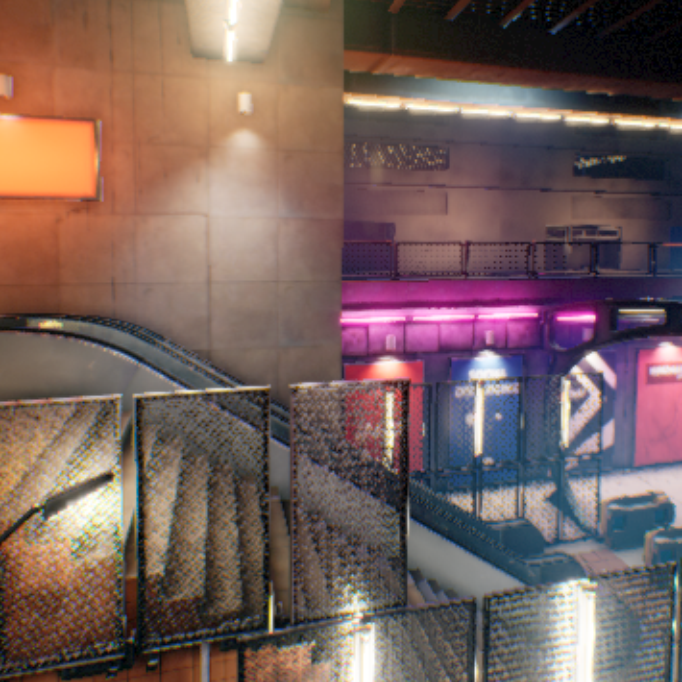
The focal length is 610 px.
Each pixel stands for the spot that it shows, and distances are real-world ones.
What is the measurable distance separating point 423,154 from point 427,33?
2370 centimetres

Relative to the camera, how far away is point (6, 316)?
1124cm

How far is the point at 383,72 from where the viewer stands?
1902 centimetres

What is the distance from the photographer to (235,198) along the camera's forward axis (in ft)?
45.6

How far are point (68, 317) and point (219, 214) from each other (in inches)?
159

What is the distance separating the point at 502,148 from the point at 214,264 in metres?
32.1

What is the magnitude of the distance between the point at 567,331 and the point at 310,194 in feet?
37.0

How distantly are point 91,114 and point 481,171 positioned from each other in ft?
105

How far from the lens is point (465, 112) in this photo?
2447 centimetres

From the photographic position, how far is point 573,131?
1622 inches

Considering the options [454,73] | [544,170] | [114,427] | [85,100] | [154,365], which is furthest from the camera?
[544,170]

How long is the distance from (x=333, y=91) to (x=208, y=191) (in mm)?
3670

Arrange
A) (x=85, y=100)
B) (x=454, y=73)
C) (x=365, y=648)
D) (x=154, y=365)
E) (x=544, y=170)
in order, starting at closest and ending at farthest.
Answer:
1. (x=365, y=648)
2. (x=154, y=365)
3. (x=85, y=100)
4. (x=454, y=73)
5. (x=544, y=170)

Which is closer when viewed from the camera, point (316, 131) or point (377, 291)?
point (316, 131)

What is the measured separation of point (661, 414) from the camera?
72.2 ft

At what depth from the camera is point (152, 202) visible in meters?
13.6

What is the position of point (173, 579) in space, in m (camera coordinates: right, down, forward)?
(-1.63, 2.34, 6.74)

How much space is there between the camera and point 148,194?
13552 millimetres

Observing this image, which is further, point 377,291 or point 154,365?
point 377,291

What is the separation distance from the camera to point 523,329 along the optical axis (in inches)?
804

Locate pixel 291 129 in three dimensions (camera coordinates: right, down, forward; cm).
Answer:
(-109, -490, 1382)

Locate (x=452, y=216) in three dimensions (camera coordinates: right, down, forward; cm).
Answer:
(772, -868, 4064)

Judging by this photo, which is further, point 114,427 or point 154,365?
point 154,365
